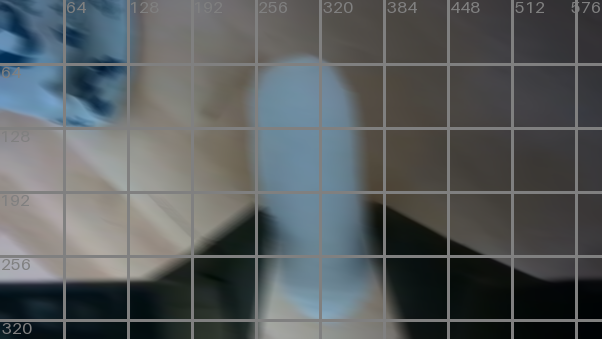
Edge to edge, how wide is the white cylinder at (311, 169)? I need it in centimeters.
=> 3.4 centimeters
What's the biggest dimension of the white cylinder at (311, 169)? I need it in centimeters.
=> 8.9 centimeters
